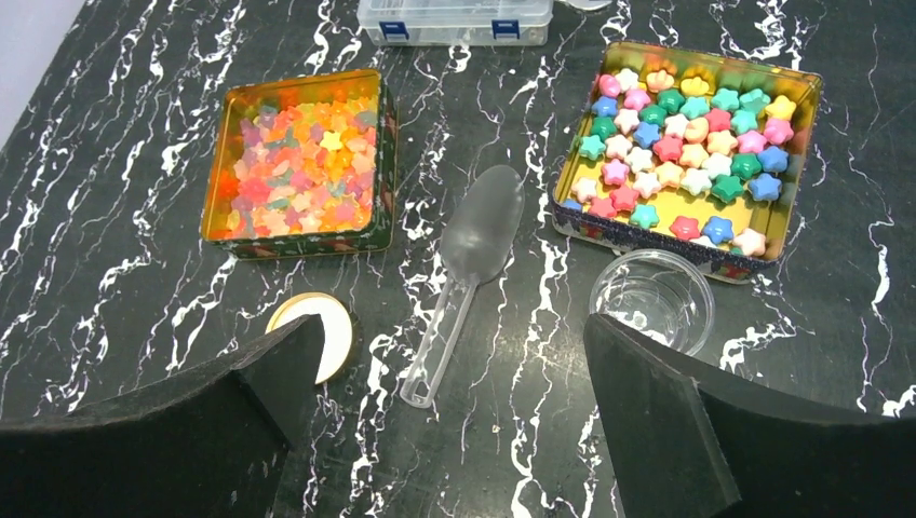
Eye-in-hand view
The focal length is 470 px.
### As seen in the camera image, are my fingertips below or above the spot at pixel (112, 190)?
below

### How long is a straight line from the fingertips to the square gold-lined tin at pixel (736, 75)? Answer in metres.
~0.393 meters

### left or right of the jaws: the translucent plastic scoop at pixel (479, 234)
right

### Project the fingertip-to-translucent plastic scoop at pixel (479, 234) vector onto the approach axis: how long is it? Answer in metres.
~0.189 meters

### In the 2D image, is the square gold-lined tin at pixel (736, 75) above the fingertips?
yes

